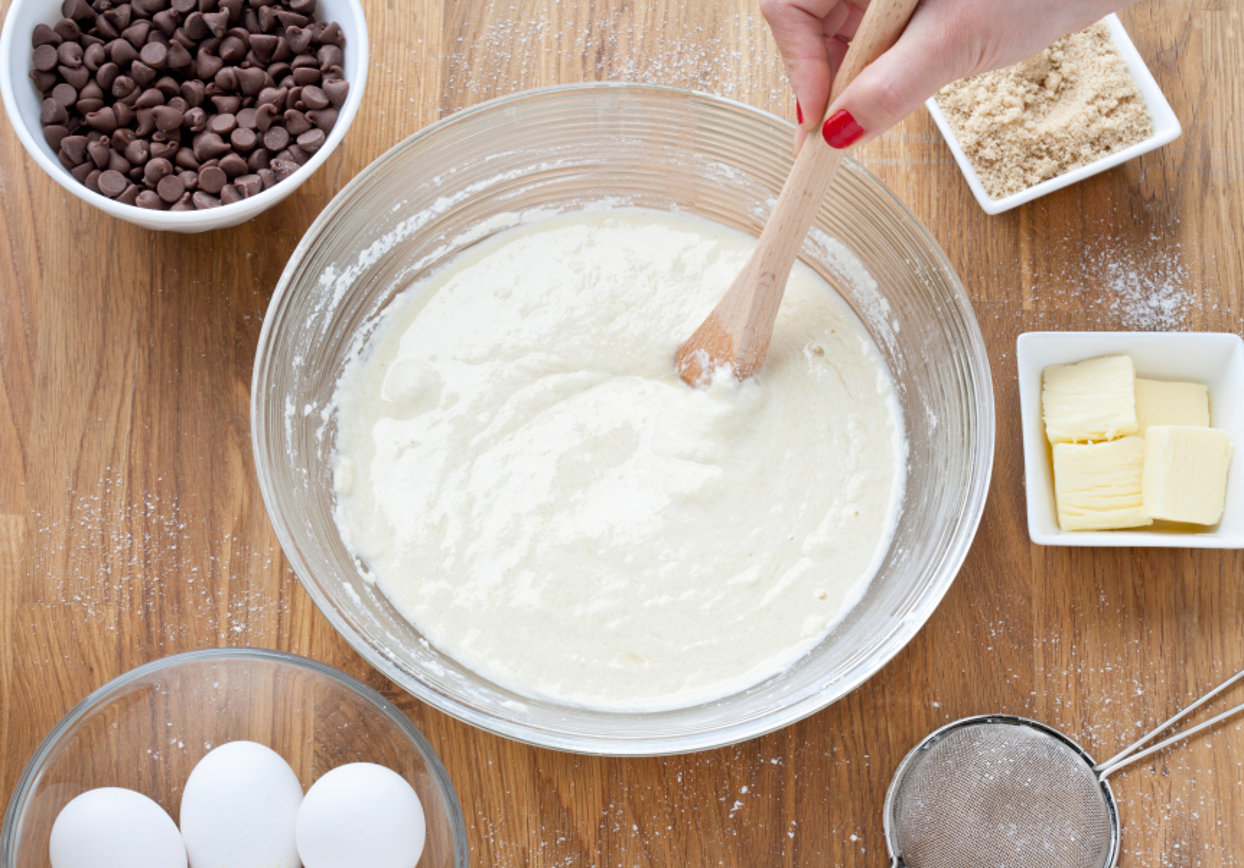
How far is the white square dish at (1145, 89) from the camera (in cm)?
69.1
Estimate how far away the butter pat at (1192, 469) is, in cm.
66.9
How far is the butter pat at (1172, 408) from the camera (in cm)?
68.6
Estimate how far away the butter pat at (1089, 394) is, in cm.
68.1
